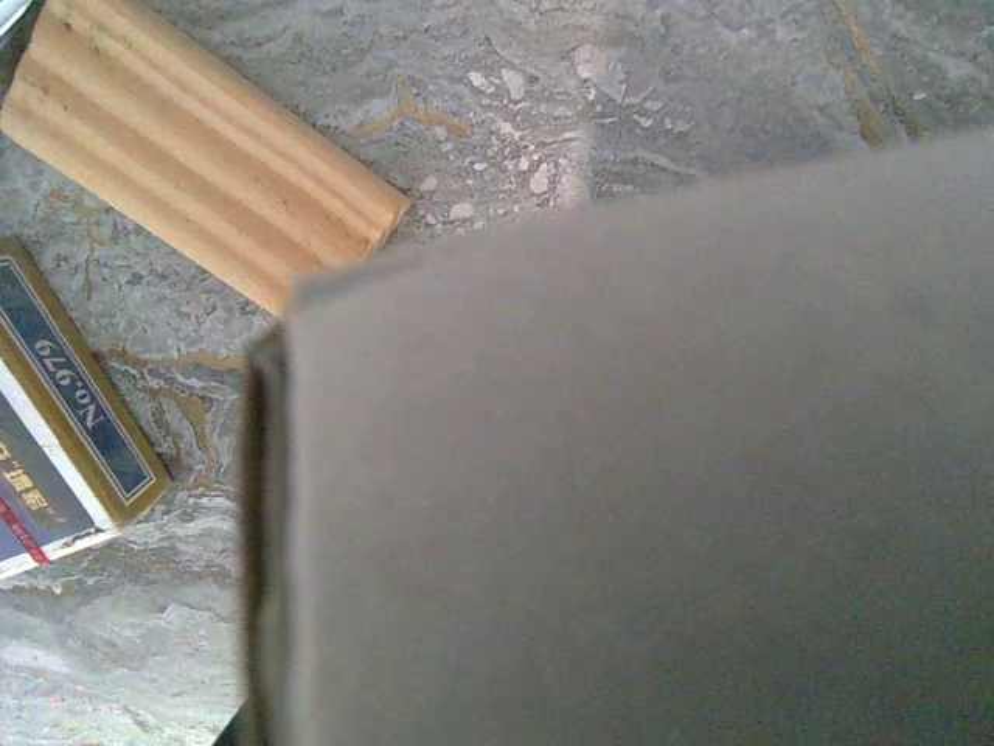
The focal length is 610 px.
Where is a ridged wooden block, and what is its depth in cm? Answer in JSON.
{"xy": [118, 101], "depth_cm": 9.5}
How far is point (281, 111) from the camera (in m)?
0.10
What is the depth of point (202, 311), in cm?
12.2
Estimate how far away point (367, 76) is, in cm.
10.7
